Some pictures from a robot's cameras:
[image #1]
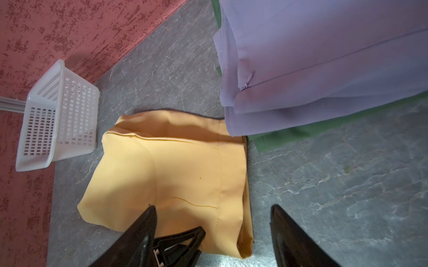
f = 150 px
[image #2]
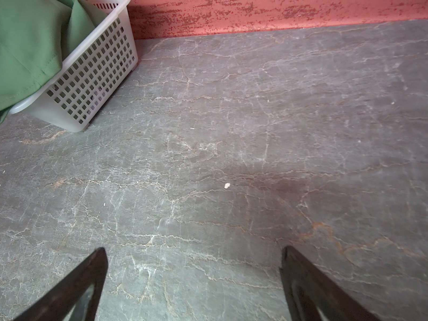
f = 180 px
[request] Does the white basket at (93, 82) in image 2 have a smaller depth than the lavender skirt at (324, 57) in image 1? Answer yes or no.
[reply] No
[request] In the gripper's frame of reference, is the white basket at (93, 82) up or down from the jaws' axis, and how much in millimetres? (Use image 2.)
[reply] up: 57
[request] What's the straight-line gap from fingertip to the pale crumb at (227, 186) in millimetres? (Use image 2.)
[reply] 130
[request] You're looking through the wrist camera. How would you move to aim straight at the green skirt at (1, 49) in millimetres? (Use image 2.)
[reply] left: 247, up: 100
